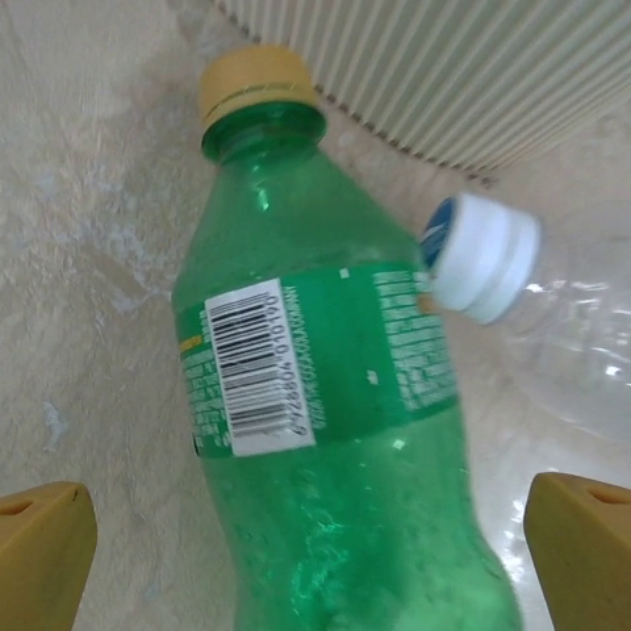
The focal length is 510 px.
Operator: A gripper sweeps horizontally across the image from the right edge to the left edge. Which does it pass first, the white cap located at (480, 243) or the bottle located at (327, 427)?
Robot: the white cap
Operator: A pointer held at the white cap located at (480, 243) should indicate the bottle located at (327, 427). Which way in the image does it aim horizontally, right or left?
Robot: left
Operator: If this photo were turned upside down, which would then appear higher in it: the bottle located at (327, 427) or the white cap located at (480, 243)?
Robot: the bottle
